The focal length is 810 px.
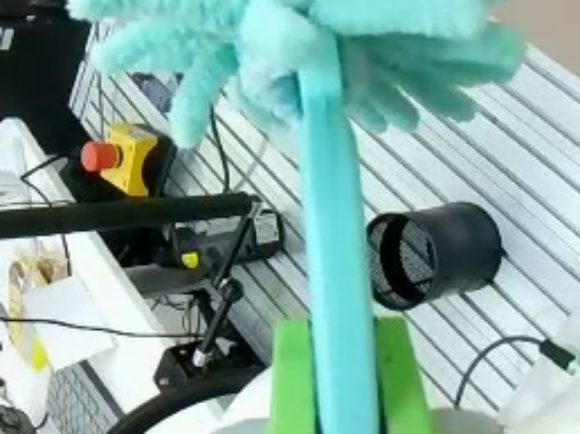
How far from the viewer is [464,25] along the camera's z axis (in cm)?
13.6

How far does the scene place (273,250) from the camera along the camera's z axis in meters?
0.877

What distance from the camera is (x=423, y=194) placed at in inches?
29.23

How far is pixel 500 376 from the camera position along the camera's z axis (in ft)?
2.264

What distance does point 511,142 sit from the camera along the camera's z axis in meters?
0.667

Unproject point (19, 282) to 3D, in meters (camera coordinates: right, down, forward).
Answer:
(-0.380, 0.095, 1.088)

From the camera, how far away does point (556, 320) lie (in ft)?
2.116

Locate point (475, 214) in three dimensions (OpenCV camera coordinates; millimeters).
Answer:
(160, -1, 685)

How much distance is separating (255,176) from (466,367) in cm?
33.1

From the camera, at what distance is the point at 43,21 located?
2204mm

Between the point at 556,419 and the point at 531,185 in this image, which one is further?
the point at 531,185

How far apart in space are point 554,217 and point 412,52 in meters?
0.528

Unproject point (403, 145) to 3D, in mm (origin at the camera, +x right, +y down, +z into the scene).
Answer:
(107, -68, 755)

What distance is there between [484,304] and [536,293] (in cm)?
5.5

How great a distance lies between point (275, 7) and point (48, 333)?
3.065 ft

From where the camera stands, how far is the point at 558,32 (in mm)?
475

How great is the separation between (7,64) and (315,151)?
2228mm

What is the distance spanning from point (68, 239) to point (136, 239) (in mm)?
89

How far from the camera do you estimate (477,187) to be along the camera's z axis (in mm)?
698
